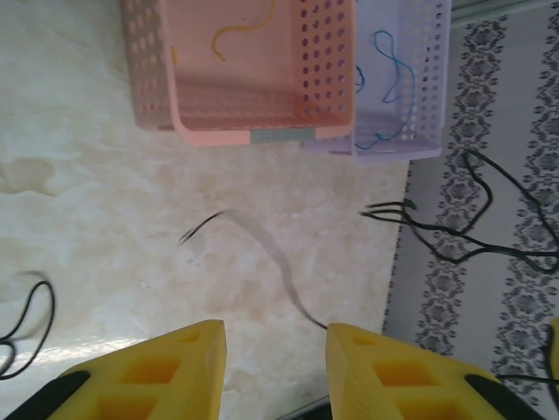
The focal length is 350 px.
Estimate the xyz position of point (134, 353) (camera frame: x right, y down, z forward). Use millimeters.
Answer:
(-30, 30, 72)

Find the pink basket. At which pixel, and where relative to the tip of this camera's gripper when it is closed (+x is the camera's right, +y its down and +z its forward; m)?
(157, 79), offset (-0.081, -0.126, 0.142)

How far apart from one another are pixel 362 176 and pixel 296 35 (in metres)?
0.24

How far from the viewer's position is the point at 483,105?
641mm

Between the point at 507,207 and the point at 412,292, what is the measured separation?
0.23 metres

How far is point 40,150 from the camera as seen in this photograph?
24.3 centimetres

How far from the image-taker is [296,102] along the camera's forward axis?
0.40 m

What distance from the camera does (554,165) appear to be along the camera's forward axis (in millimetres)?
559

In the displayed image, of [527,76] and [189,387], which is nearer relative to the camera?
[189,387]

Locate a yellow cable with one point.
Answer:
[244, 28]

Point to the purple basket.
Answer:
(432,79)

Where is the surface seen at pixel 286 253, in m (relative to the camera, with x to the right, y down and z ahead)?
(0.017, 0.051, 0.438)

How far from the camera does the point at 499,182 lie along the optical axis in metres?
0.61

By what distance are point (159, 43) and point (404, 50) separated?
0.46 meters

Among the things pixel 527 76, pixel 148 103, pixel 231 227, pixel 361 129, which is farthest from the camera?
pixel 527 76

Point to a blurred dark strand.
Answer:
[269, 246]

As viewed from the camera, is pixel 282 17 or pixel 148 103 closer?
pixel 148 103

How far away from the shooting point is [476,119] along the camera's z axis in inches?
25.51

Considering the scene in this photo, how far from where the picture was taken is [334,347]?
8.3cm

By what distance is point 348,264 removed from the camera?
542mm
